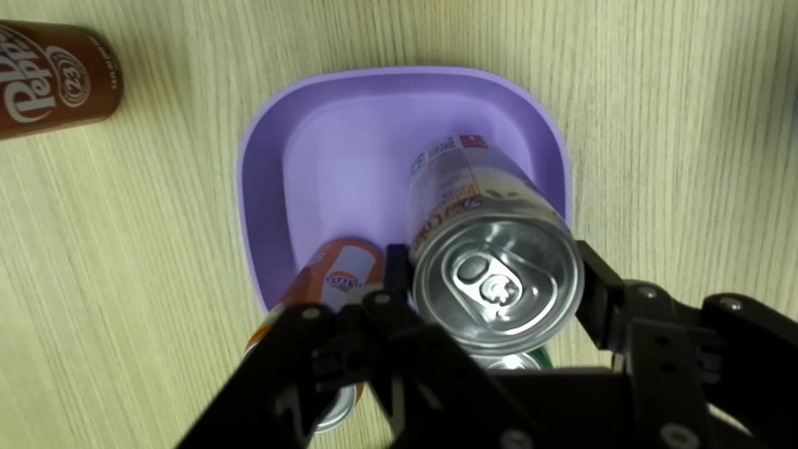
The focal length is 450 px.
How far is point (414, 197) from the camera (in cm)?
18.9
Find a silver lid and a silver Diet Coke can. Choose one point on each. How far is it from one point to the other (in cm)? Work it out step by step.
Silver lid: at (497, 284), depth ≈ 14.8 cm
Silver Diet Coke can: at (494, 254), depth ≈ 14.5 cm
Offset across the image ≈ 1.0 cm
Depth offset = 14.8 - 14.5 = 0.3 cm
Straight-line distance = √(offset across the image² + depth offset²) = √(1.0² + 0.3²) = 1.0 cm
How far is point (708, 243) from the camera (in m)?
0.268
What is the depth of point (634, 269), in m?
0.279
